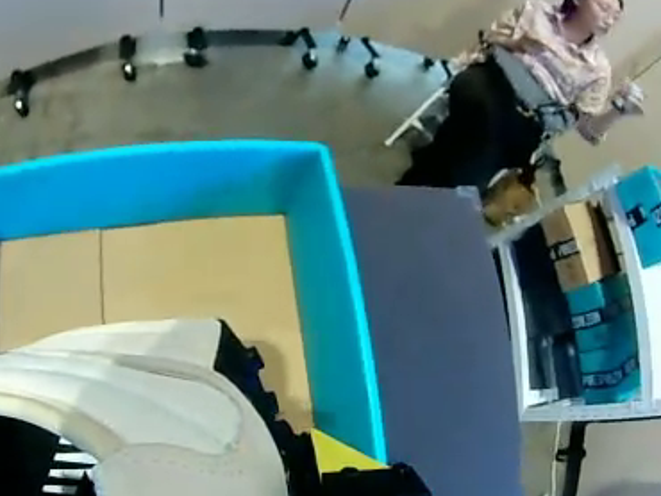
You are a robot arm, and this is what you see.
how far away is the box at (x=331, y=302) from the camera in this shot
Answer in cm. 32.1 cm
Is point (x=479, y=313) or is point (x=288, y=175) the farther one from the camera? point (x=479, y=313)
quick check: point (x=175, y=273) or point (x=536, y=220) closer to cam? point (x=175, y=273)
